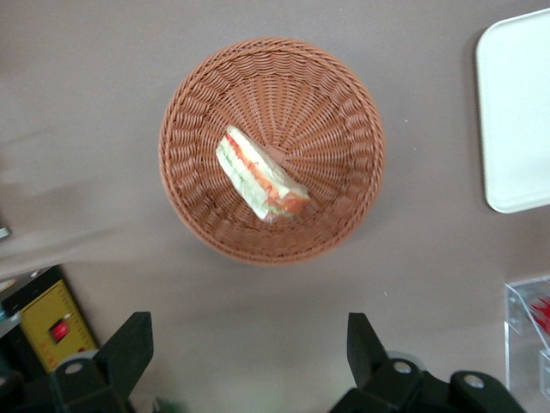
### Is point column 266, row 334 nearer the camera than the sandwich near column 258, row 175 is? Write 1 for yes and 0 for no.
0

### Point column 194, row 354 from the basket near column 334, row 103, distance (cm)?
47.2

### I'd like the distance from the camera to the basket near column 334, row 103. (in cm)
45.5

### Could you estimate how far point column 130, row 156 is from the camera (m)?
0.485

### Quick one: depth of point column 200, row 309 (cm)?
55.6

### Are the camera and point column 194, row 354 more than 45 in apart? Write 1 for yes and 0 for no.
0

